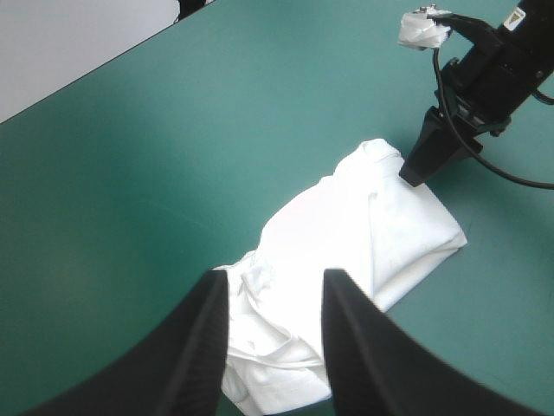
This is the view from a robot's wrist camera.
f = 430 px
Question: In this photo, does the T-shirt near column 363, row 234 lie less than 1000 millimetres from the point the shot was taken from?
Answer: Yes.

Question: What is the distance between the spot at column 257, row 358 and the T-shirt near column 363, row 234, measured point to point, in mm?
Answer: Roughly 154 millimetres.

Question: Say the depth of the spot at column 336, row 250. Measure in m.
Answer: Roughly 0.418 metres.

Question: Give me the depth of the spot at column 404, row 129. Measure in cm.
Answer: Roughly 49.2 centimetres.

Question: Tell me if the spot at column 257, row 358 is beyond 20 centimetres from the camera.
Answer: Yes.

